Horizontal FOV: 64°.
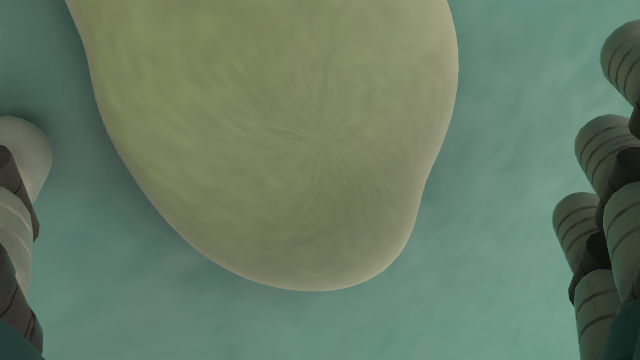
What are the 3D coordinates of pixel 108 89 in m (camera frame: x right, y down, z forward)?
(-0.071, -0.030, 0.173)

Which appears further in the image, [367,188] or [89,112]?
[367,188]

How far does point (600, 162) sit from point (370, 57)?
0.102 m

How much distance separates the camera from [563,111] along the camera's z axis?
0.396m

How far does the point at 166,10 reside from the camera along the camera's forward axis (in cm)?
16.9

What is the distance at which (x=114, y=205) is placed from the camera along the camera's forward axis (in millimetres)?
248

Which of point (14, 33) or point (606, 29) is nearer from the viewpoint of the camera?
point (14, 33)

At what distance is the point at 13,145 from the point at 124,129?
40 mm

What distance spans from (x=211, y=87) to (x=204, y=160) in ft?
0.097

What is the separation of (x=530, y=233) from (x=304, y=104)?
0.321 m

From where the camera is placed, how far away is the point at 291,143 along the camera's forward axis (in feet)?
0.707

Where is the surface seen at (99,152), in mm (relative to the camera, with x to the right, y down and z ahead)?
(-100, -12, 232)

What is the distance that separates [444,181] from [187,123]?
0.224 m

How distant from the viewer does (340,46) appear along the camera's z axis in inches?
8.41

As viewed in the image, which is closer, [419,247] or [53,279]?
[53,279]

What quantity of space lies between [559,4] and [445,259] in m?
0.201

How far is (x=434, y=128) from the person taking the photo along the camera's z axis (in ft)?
0.945

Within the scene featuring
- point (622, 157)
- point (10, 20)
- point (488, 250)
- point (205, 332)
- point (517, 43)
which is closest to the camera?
point (622, 157)

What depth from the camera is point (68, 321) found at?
0.264 meters

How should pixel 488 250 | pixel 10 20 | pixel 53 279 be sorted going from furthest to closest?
1. pixel 488 250
2. pixel 53 279
3. pixel 10 20

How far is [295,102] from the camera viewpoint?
208mm

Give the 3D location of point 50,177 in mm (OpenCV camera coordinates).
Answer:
(-119, -1, 227)

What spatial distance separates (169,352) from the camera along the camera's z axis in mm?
308
